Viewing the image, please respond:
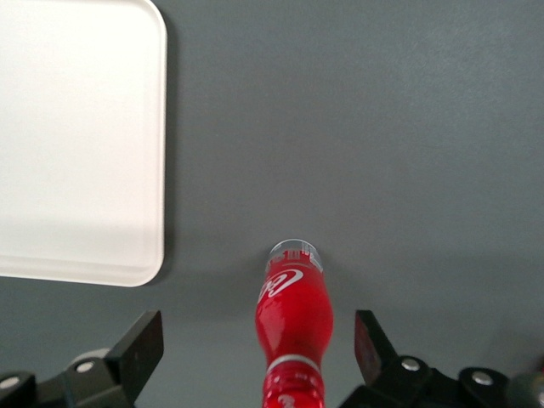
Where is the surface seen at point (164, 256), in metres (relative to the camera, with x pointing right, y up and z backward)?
(-0.111, -0.052, -0.326)

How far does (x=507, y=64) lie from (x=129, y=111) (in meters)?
0.345

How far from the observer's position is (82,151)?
0.310 meters

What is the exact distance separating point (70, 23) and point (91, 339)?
311mm

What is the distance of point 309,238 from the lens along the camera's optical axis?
1.046 feet

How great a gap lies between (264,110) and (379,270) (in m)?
0.189

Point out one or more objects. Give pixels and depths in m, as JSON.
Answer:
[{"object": "coke bottle", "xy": [293, 319], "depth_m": 0.182}, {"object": "tray", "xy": [77, 137], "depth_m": 0.308}]

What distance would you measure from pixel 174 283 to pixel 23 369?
0.197 m

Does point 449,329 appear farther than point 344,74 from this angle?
Yes

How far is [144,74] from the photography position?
0.975ft

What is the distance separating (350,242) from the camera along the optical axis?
31.8 centimetres

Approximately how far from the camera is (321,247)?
320 millimetres

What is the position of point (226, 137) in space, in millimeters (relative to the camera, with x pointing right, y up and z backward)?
(-46, 63, -306)

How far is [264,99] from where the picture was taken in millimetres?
299

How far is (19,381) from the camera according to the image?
0.091 m

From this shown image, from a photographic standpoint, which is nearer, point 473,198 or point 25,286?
point 473,198

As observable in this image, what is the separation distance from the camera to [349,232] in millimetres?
316

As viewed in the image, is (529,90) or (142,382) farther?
(529,90)
